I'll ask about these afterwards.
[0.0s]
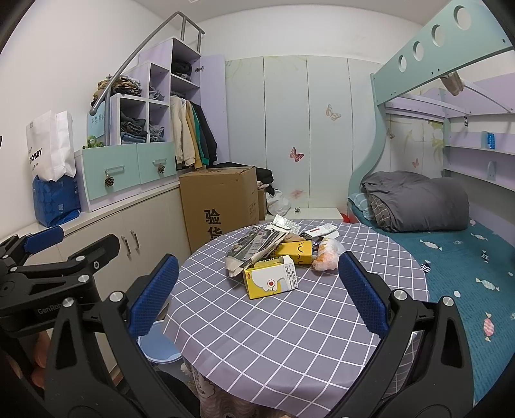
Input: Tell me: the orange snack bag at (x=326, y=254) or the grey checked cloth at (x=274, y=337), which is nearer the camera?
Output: the grey checked cloth
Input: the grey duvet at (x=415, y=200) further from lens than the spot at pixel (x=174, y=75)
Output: no
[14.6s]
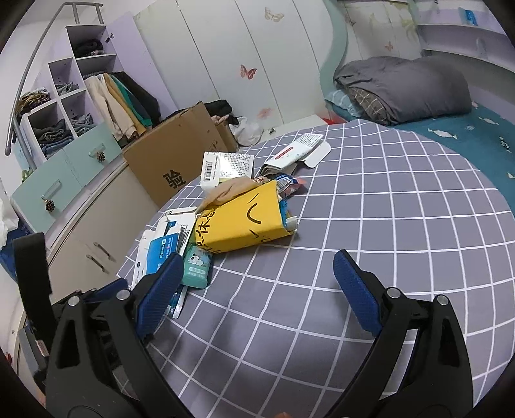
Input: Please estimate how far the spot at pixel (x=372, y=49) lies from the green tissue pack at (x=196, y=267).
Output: 182.4 centimetres
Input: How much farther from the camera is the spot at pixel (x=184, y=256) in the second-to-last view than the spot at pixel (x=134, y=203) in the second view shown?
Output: 38.2 centimetres
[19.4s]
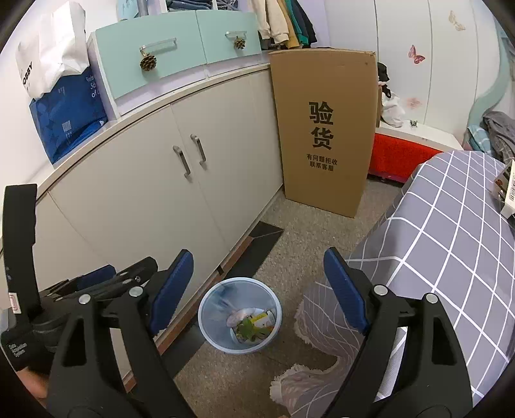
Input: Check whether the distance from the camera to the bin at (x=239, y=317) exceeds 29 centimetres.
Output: yes
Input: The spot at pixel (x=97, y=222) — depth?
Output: 35.8 centimetres
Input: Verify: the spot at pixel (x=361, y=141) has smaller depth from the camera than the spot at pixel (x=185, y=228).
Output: no
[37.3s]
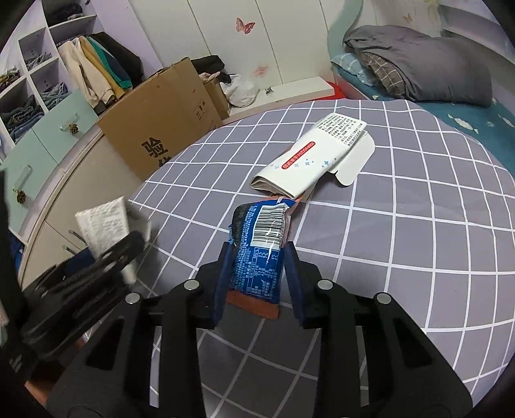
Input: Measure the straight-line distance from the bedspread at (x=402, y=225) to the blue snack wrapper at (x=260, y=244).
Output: 9.9 centimetres
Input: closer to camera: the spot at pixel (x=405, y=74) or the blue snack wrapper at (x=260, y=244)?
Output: the blue snack wrapper at (x=260, y=244)
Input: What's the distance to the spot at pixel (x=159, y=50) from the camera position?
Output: 96.3 centimetres
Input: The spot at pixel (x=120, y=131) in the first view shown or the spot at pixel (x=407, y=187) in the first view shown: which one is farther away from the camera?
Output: the spot at pixel (x=407, y=187) in the first view shown
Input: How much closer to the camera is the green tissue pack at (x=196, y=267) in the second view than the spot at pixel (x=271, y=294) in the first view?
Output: 14.5 centimetres
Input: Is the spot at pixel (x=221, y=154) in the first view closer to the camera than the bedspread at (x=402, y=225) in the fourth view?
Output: no
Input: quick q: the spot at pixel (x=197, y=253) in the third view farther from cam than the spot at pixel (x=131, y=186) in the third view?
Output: yes
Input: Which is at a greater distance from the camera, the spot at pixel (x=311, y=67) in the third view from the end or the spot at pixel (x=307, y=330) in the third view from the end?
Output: the spot at pixel (x=311, y=67) in the third view from the end
